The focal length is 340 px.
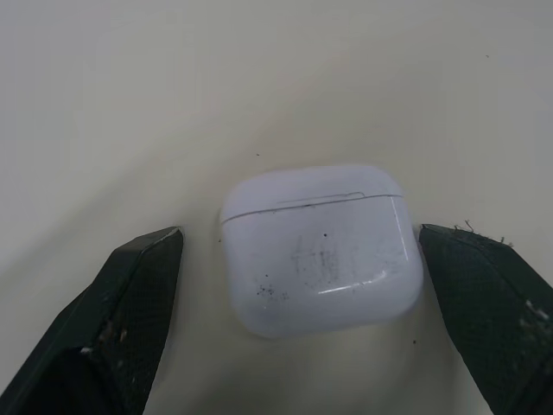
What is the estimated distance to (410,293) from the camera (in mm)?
83

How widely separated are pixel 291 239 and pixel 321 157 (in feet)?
0.122

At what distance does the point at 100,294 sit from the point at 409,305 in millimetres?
69

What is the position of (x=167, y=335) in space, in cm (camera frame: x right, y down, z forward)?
(-2.6, 2.9, 7.9)

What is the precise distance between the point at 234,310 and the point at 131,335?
0.025m

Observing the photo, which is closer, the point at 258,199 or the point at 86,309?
the point at 86,309

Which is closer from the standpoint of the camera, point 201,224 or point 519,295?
point 519,295

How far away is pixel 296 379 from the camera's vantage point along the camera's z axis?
0.088 metres

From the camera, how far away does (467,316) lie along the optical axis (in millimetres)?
76

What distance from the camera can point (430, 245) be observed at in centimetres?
8.7

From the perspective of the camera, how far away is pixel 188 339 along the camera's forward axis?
0.090 metres

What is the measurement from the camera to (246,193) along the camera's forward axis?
8.8 cm

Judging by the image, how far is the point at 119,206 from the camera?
4.06 inches

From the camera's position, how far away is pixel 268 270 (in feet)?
0.263

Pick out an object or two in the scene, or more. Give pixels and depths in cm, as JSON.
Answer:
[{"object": "case", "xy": [320, 251], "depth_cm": 8.1}]

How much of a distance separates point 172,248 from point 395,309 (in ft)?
0.183

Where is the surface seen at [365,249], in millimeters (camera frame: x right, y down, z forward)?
(21, 10, 82)
